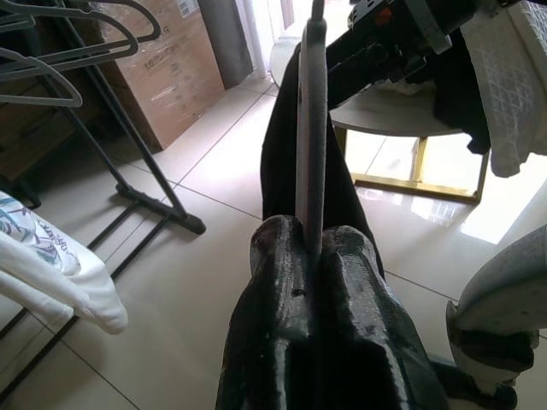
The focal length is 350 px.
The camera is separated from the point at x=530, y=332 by 0.397 metres.
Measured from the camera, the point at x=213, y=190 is 1.058 metres away.
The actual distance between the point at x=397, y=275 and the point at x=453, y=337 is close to 0.414 metres.
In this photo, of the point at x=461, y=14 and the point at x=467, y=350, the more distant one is the point at x=467, y=350.
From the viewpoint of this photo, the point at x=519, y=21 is 0.456 metres away.
